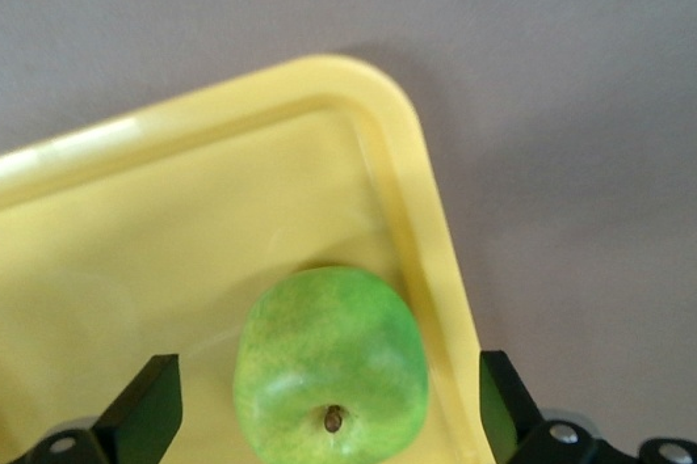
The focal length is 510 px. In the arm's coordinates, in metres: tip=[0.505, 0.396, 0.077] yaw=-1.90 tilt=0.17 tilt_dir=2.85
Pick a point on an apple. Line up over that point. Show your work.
Apple: pixel (331, 388)
Going straight down, the gripper lands at: (332, 328)
Offset right in the picture: about -0.001 m
Offset up in the picture: about -0.018 m
Picture right, in the arm's axes = (cos(yaw), sin(yaw)) = (cos(-1.90), sin(-1.90)) = (-0.323, -0.946)
Picture up, in the arm's axes = (-sin(yaw), cos(yaw)) = (0.946, -0.323)
Move = offset right * picture right + offset up * picture up = -0.001 * (-0.323, -0.946) + (-0.018) * (0.946, -0.323) = (-0.017, 0.007) m
New position = tip + move = (0.505, 0.396) + (-0.017, 0.007) = (0.488, 0.403) m
Length of the move = sqrt((-0.017)^2 + 0.007^2) = 0.018 m
Lined up before moving (within 0.02 m)? 0.018 < 0.02, so yes
